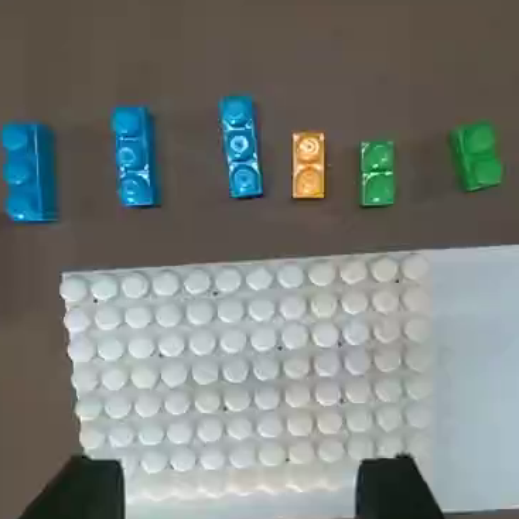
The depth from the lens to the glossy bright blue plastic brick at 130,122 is 52 centimeters.
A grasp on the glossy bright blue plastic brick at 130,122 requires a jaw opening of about 3 centimeters.
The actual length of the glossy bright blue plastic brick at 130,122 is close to 9 centimeters.
